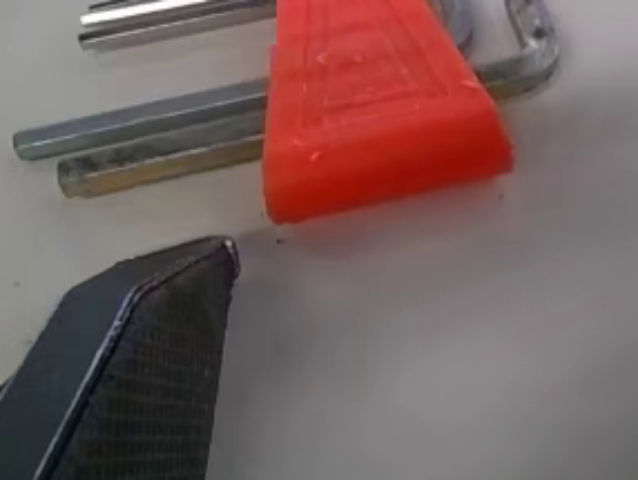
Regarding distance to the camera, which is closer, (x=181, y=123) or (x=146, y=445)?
(x=146, y=445)

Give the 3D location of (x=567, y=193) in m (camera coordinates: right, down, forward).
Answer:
(0.031, -0.006, 0.109)

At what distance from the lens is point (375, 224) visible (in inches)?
4.39

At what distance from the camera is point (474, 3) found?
0.13m

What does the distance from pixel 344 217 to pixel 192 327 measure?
0.03 m

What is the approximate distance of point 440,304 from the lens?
0.342ft

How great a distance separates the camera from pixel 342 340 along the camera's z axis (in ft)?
0.34

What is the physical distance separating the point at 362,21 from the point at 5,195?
5.2cm

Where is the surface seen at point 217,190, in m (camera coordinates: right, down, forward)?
(-0.013, -0.006, 0.117)

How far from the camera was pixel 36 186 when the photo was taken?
12.0 centimetres

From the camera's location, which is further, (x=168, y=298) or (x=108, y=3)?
(x=108, y=3)

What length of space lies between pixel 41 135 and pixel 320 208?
0.143ft

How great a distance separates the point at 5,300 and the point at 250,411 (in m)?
0.03

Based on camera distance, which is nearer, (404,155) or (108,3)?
(404,155)

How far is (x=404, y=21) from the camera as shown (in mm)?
106

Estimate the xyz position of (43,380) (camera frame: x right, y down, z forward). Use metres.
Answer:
(-0.021, 0.011, 0.069)

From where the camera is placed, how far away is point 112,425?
69 mm

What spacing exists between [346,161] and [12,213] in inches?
1.90

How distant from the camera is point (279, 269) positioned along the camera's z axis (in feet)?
0.36

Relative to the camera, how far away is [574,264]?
104 millimetres
